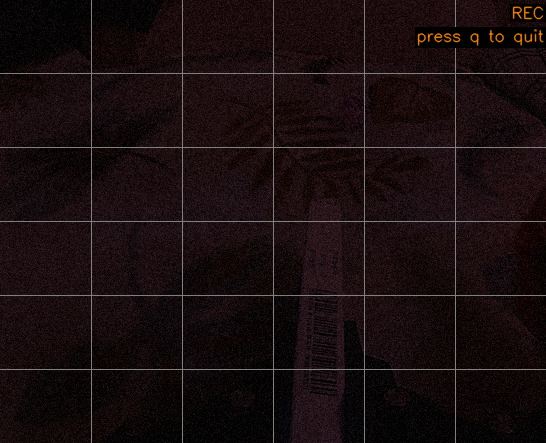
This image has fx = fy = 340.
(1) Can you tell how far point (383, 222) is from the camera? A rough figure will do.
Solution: 8 inches
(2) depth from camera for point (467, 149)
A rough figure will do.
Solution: 12 inches
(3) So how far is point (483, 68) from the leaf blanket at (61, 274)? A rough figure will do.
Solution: 26 inches
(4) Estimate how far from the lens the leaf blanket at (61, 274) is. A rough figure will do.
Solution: 6 inches
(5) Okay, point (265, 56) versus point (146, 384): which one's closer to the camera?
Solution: point (146, 384)
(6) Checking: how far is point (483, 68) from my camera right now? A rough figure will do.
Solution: 19 inches
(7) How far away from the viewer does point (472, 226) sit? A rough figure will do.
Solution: 9 inches
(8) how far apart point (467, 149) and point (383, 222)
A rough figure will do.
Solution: 6 inches
